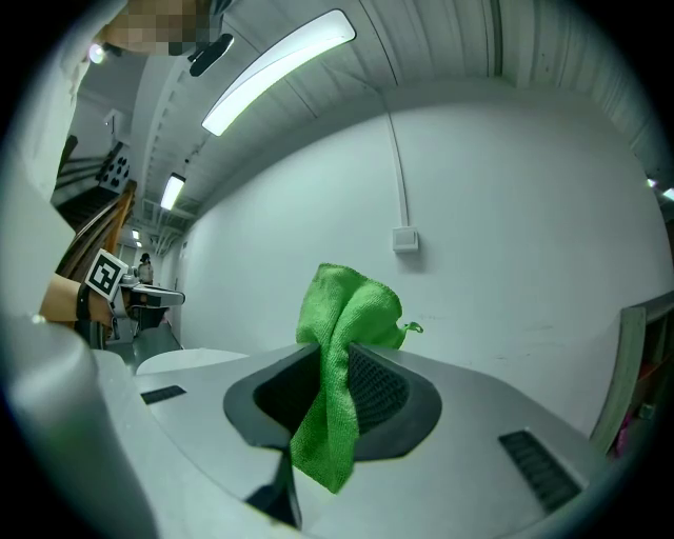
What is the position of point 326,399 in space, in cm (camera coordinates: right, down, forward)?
(-0.8, 9.6, 9.6)

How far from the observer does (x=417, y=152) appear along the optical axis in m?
0.591

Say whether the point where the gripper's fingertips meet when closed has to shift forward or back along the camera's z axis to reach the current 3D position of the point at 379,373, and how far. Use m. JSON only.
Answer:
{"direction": "back", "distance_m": 0.034}

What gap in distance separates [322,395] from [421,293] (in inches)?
19.94

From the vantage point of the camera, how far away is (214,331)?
117.7cm

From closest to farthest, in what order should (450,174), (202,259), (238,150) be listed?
(450,174) → (238,150) → (202,259)

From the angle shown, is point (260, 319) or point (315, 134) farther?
point (315, 134)

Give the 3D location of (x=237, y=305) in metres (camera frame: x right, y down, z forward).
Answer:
(-0.722, 0.274, 1.023)

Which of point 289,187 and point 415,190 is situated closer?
point 415,190

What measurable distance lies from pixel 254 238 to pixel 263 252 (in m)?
0.188

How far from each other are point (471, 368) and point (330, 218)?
83.3 cm

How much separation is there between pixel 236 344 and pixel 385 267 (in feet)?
3.712

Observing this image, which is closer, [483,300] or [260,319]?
[483,300]

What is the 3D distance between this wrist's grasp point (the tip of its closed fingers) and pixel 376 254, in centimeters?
54.2

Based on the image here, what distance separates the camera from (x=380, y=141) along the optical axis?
0.698 meters

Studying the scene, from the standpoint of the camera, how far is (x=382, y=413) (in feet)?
0.214

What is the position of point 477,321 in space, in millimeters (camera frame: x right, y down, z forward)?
(449, 173, 398)

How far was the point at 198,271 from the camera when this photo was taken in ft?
5.367

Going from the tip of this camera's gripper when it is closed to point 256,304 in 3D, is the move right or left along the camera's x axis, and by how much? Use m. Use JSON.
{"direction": "left", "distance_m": 0.497}

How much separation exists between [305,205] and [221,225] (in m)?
1.218

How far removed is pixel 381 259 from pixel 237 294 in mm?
1034

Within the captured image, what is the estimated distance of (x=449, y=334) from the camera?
436 millimetres

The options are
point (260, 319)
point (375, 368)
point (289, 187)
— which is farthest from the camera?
point (289, 187)

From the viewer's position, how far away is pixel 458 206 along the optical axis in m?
0.484

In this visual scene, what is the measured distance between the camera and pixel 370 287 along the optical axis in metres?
0.125

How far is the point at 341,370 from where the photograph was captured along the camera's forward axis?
3.96 inches

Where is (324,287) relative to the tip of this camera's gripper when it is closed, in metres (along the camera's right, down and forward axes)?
(-0.004, -0.036, 0.025)
